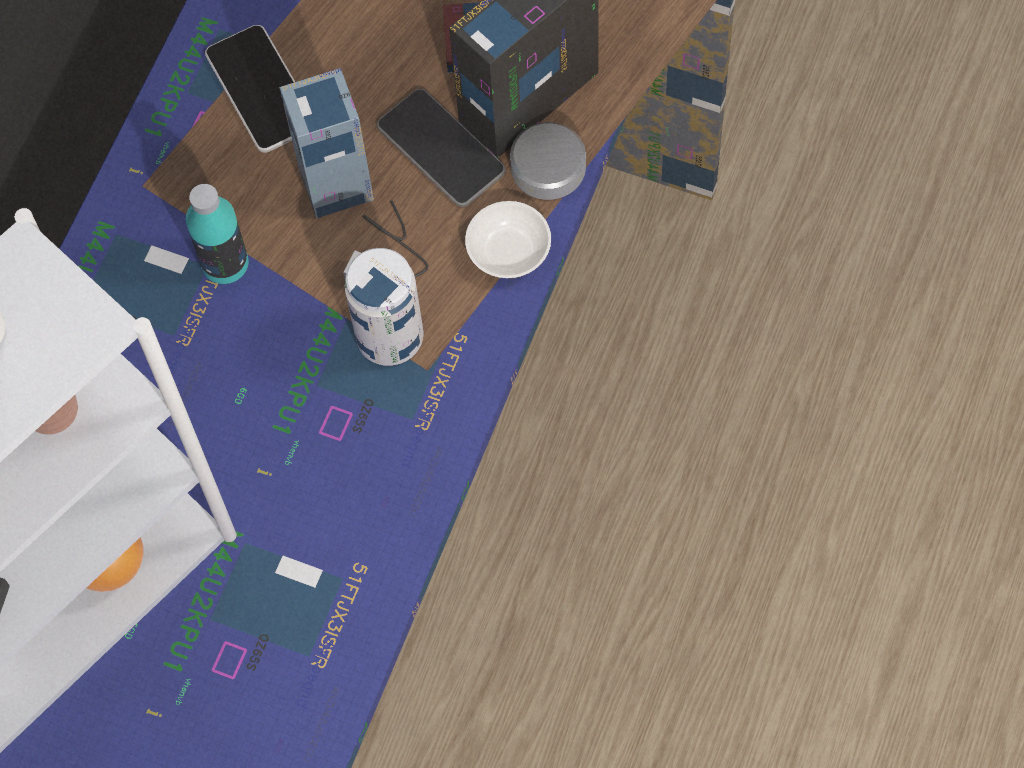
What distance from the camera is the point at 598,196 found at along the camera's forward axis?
376.8 centimetres

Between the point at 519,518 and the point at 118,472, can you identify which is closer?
the point at 118,472

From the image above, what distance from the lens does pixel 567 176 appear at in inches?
106.10

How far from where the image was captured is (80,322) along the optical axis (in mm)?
2085

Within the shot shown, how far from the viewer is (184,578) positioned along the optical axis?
8.403ft

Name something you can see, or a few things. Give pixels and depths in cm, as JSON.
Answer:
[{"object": "can", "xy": [548, 160], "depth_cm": 270.4}, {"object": "box", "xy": [327, 142], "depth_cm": 258.0}]

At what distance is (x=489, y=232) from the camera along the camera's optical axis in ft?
8.867

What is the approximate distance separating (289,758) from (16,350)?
611 millimetres

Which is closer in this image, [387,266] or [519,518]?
[387,266]

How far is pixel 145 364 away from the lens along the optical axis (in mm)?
2660

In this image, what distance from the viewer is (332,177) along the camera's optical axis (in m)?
2.652

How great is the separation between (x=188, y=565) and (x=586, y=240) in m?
1.336

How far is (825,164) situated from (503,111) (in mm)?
1220

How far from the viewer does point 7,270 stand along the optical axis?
6.912 feet

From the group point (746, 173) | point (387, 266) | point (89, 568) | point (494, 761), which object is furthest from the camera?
point (746, 173)

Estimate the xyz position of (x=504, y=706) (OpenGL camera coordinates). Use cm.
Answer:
(-1.1, -46.1, -345.2)

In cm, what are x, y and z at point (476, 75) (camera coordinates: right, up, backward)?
(-3.8, 33.3, -260.9)

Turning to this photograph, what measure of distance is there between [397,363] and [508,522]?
955 millimetres
